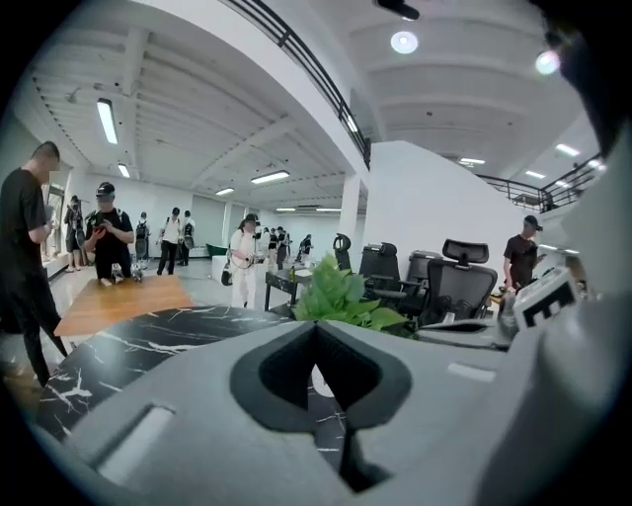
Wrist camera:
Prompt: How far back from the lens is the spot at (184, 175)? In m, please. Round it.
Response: About 3.3 metres.

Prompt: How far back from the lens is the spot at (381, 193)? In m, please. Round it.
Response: About 3.4 metres.

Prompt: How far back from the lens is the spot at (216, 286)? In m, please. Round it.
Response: About 3.1 metres.

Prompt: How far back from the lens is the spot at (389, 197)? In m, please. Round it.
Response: About 3.3 metres.

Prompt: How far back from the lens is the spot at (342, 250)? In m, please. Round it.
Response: About 1.3 metres.

